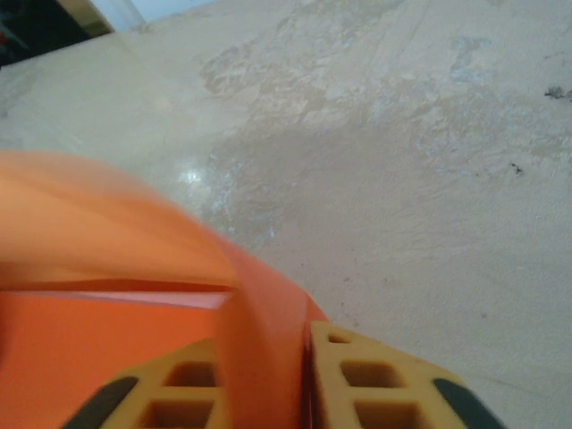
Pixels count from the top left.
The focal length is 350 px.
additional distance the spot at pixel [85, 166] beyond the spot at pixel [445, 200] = 15.2 cm.
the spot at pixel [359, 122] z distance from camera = 30.7 cm.
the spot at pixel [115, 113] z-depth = 44.3 cm.
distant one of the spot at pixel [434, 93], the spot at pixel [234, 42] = The spot at pixel [234, 42].
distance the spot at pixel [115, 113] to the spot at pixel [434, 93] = 37.1 cm.
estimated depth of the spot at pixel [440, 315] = 21.7 cm.
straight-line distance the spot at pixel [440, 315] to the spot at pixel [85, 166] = 39.2 cm.
